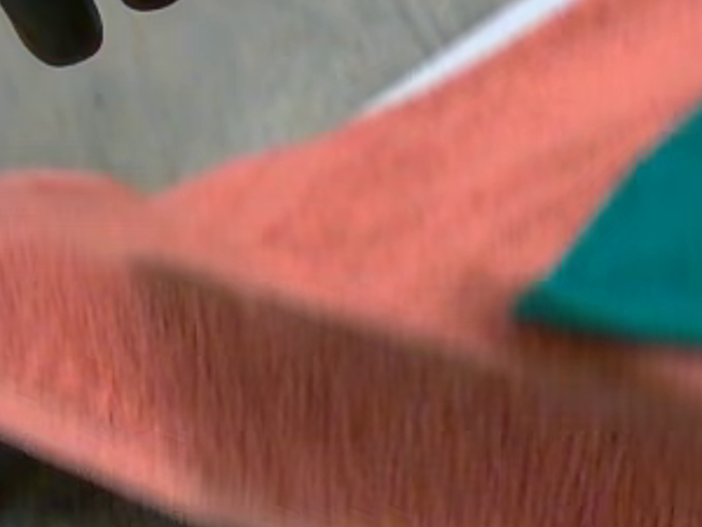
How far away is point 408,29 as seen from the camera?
62.7 cm

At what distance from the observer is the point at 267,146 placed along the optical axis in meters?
0.619

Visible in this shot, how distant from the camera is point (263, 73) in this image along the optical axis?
60.8 centimetres

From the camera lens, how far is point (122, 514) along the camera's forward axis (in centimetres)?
22.9

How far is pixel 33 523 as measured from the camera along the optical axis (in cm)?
22.4

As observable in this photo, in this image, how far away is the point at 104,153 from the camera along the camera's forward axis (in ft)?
1.944

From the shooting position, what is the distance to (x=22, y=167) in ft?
1.906

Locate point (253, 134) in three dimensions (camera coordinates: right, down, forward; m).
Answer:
(-0.063, -0.086, 0.614)

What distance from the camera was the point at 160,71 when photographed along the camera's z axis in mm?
591

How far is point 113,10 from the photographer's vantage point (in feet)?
1.886
